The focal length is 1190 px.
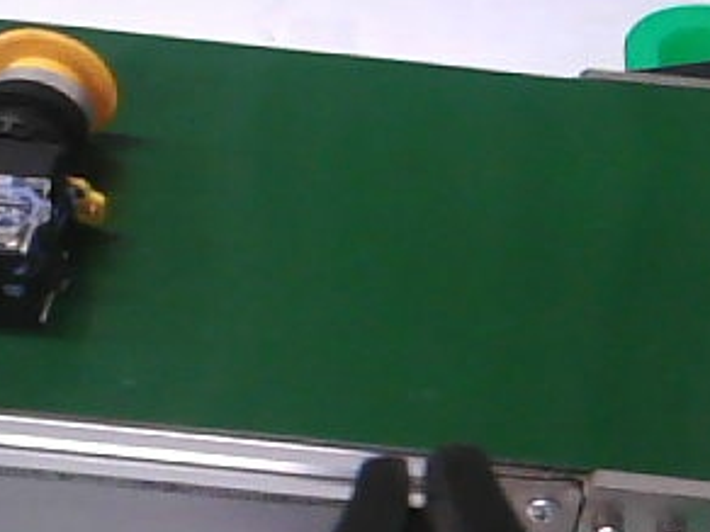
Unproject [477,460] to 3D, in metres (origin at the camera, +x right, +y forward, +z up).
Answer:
(0.011, 0.108, -0.017)

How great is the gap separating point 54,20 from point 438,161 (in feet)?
0.749

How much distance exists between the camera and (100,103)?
0.342 metres

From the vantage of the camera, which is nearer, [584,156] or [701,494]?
[701,494]

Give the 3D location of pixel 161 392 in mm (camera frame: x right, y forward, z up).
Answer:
(-46, 289, -30)

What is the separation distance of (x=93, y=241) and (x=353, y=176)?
74 millimetres

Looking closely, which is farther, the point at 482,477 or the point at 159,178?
the point at 159,178

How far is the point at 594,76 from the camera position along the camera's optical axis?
0.378m

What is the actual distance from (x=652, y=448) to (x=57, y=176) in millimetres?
159

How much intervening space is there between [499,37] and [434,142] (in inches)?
6.60

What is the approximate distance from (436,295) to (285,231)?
0.046 meters

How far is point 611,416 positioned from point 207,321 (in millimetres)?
103

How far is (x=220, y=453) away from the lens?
0.283 m

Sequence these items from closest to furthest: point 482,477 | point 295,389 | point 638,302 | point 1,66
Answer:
point 482,477, point 295,389, point 638,302, point 1,66

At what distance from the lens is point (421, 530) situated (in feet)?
0.316

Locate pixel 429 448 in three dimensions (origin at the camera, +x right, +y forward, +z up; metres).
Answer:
(0.017, 0.279, -0.042)

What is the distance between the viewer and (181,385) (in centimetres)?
29.1

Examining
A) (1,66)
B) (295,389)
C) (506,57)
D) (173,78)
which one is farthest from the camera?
(506,57)

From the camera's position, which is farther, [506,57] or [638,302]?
[506,57]

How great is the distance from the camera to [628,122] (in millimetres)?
362

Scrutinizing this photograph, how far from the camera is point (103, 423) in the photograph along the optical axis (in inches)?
11.17

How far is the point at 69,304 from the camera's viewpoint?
1.009 feet

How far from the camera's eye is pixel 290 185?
0.340m
